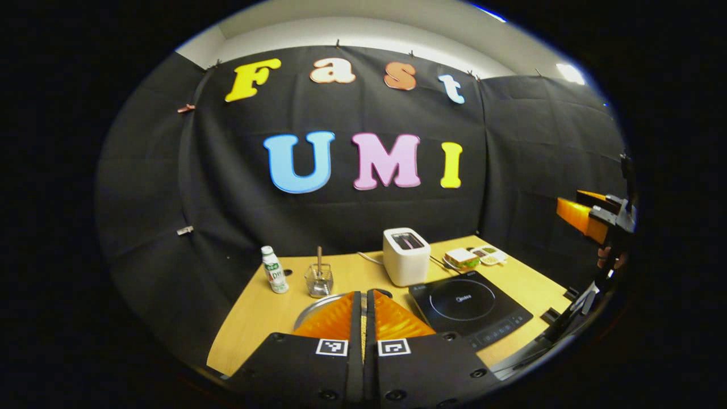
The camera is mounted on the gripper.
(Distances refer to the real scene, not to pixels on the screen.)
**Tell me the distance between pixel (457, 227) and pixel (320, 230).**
About 889 millimetres

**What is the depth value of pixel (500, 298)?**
About 339 millimetres

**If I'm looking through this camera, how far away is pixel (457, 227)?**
About 1119 millimetres

